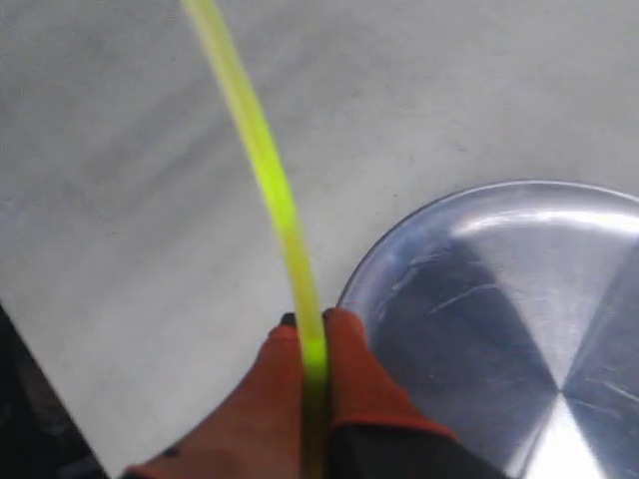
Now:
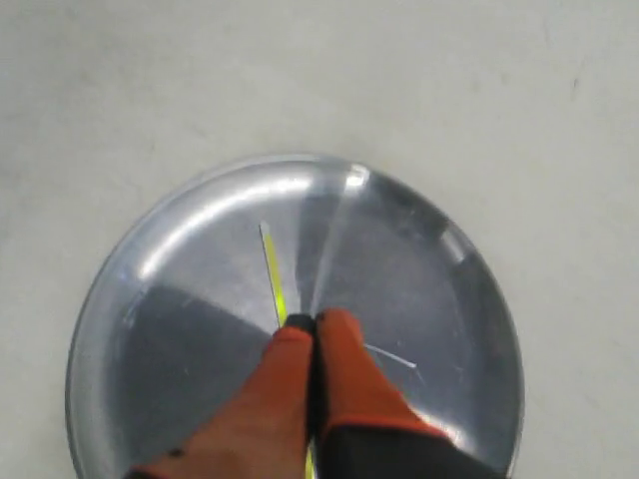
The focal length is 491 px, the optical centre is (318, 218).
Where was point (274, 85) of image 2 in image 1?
[545, 99]
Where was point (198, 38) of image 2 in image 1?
[465, 49]
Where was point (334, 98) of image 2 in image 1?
[618, 116]
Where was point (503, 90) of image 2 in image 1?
out of view
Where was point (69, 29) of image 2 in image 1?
[345, 40]
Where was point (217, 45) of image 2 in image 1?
[485, 56]
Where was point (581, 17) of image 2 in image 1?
out of view
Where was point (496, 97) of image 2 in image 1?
out of view
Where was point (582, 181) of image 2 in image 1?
out of view
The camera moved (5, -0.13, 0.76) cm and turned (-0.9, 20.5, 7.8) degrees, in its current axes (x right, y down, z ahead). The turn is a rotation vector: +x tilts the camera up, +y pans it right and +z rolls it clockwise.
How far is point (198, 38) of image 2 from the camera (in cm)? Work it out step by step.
Match in image 1: (465, 49)
Lens distortion: small
Corrected for the turn = (465, 49) rotated by (0.9, -20.5, -7.8) degrees = (262, 40)
Parallax in x = 262 - 198 = 64 px
Pixels from centre = 262 - 318 = -56 px
Depth = (focal length · move right - pixels from centre · move ahead) / parallax = (491 · 5 - (-56) · 0.76) / 64 = (2455 - (-42.56)) / 64 = 2497.56 / 64 = 39.0 cm
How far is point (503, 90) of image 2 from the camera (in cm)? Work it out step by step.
Match in image 1: out of view, so can't triangulate
Estimated depth ≈ 39.7 cm
